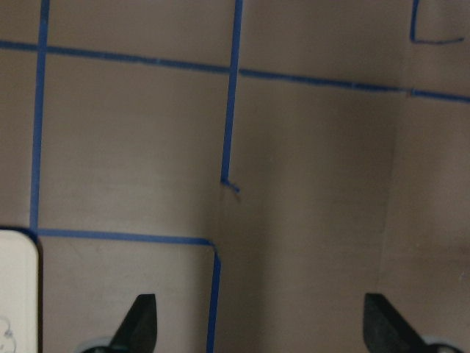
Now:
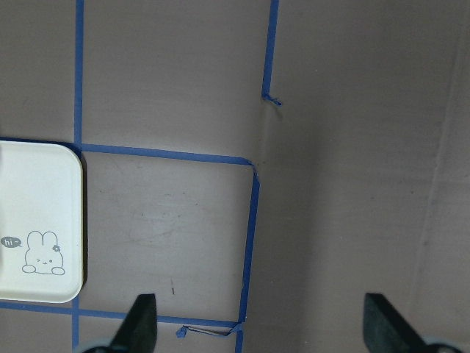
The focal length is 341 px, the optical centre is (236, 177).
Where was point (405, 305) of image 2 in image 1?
hidden
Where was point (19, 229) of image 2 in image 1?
out of view
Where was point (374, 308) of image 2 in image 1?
on the gripper
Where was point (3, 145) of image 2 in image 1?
out of view
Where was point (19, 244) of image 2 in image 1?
out of view
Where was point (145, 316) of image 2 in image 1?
on the gripper
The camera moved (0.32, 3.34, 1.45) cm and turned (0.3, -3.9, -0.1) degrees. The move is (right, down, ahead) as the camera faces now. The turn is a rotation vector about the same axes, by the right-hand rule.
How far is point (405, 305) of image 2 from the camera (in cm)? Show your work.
Match in image 1: hidden, so can't triangulate
Depth ≈ 49.0 cm
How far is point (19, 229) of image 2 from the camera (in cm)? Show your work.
Match in image 1: out of view, so can't triangulate
Depth ≈ 46.7 cm
